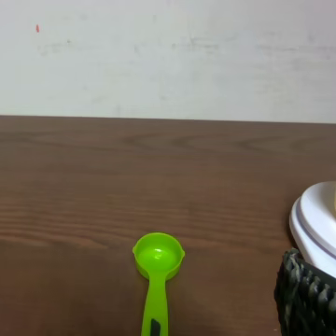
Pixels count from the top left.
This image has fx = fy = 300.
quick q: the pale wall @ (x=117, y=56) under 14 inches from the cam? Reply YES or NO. NO
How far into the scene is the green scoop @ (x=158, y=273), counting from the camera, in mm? In camera coordinates, the green scoop @ (x=158, y=273) has a depth of 276 millimetres.
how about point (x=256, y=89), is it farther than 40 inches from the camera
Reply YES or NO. NO
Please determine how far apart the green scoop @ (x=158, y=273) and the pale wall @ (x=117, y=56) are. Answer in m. The green scoop @ (x=158, y=273) and the pale wall @ (x=117, y=56) sit about 0.414 metres from each other.
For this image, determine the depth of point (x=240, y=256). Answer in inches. Point (x=240, y=256) sits 12.7 inches from the camera.
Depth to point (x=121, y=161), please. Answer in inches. The distance between the lens and point (x=121, y=161) is 18.2 inches.
